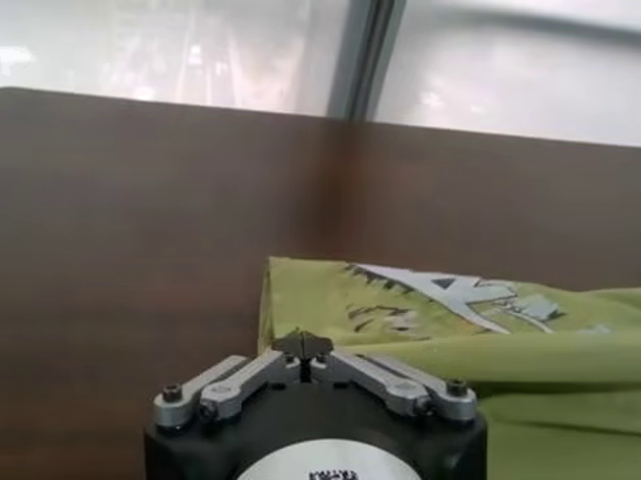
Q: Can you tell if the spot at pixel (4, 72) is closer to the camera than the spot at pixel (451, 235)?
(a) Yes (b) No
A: (b)
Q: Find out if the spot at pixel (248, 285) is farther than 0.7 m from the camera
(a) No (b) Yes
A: (a)
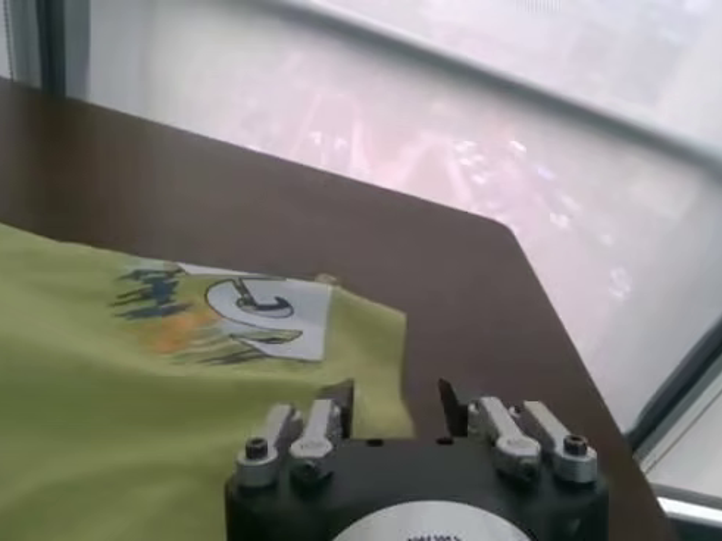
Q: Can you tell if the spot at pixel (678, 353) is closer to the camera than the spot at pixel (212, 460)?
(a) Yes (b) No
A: (b)
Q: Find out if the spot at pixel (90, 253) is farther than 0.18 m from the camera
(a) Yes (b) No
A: (a)
